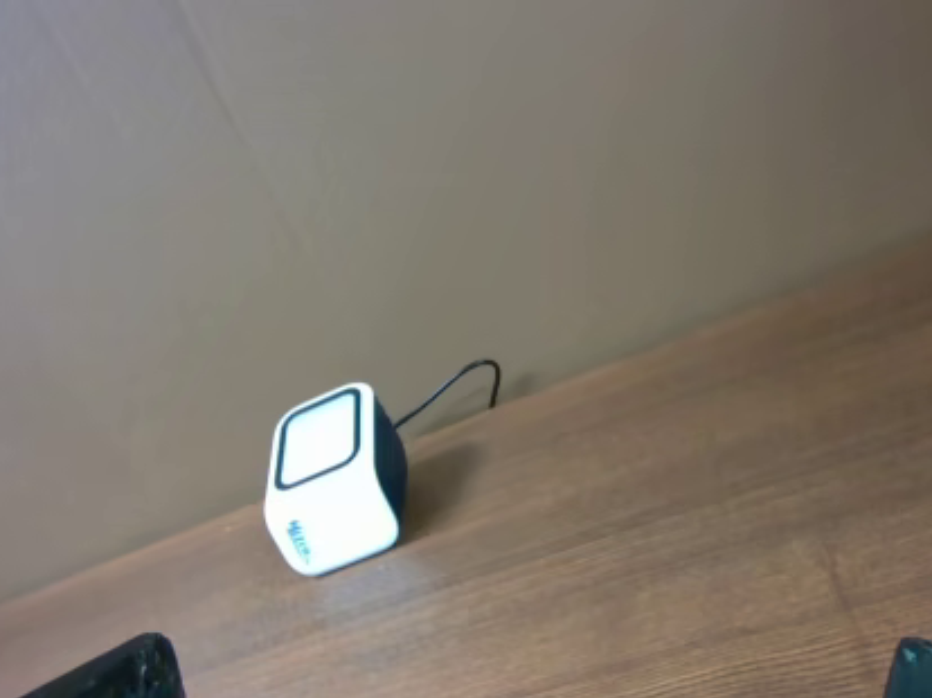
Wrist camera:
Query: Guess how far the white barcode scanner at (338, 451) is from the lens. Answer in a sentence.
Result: From the viewpoint of this photo, the white barcode scanner at (338, 451) is 52.2 centimeters away.
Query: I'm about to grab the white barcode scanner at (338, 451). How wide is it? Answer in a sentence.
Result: The width across the white barcode scanner at (338, 451) works out to 10.8 centimeters.
